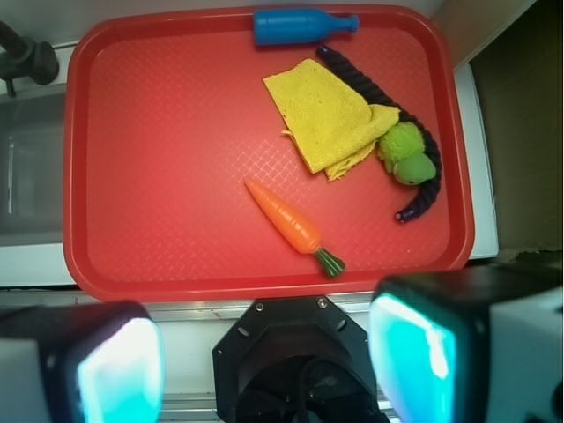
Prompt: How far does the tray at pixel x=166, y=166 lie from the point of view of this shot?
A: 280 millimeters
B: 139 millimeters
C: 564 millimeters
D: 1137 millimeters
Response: A: 280 millimeters

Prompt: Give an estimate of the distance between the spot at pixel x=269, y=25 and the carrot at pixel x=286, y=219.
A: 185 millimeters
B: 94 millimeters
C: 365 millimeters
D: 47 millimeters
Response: A: 185 millimeters

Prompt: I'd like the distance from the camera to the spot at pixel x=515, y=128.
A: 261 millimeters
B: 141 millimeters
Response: A: 261 millimeters

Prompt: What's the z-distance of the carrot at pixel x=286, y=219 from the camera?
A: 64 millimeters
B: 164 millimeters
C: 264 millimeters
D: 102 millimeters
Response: C: 264 millimeters

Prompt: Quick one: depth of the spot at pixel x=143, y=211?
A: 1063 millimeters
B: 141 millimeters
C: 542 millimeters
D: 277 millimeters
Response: D: 277 millimeters

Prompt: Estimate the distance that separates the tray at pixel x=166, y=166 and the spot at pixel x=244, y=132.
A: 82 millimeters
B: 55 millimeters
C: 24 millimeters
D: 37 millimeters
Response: A: 82 millimeters

